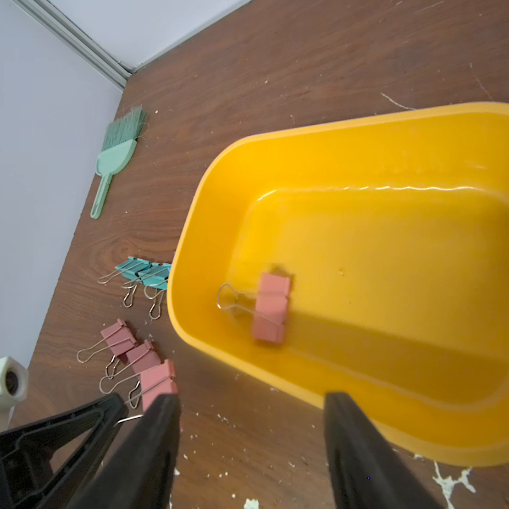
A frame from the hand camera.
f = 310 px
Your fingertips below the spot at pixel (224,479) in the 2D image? no
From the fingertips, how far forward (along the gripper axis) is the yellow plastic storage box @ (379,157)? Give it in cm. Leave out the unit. 15.9
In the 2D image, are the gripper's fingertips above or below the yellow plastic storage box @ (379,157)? below
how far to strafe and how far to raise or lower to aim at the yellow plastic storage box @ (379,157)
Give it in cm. right by 10.0 and up by 3.6
